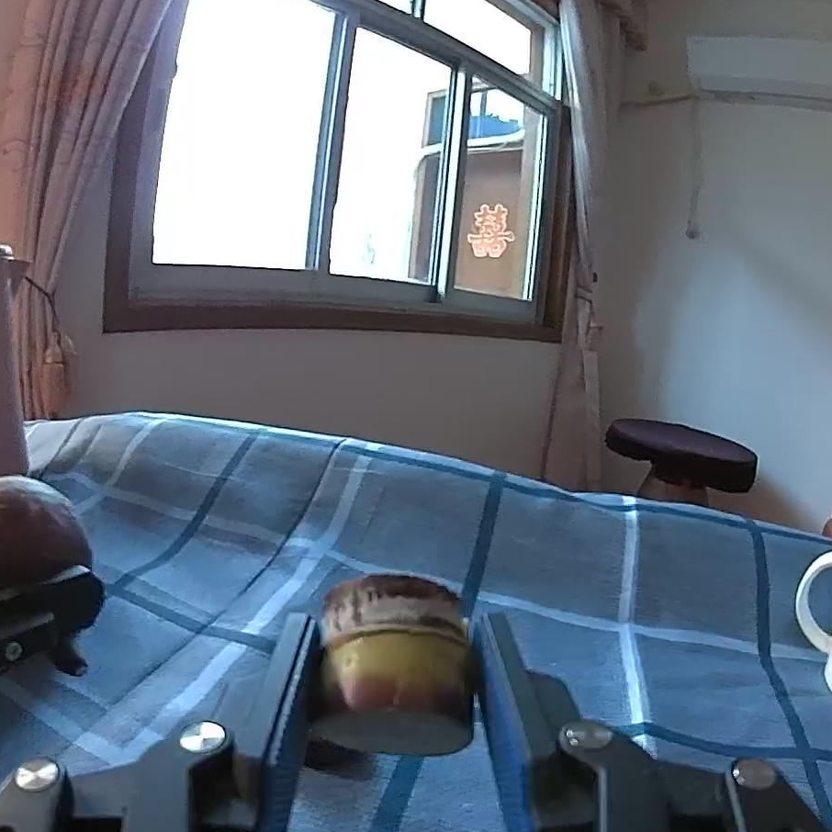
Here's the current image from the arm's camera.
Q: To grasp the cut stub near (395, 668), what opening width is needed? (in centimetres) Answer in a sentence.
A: The width across the cut stub near (395, 668) works out to 2.9 cm.
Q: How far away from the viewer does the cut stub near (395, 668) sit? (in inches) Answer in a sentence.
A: From where the picture was taken, the cut stub near (395, 668) is about 4.0 in away.
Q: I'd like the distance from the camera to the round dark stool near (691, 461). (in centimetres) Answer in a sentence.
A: Along the camera's viewing axis, the round dark stool near (691, 461) is 181.5 cm out.
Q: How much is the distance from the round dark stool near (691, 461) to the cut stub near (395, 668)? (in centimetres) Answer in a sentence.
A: The straight-line distance between the round dark stool near (691, 461) and the cut stub near (395, 668) is 203.0 cm.
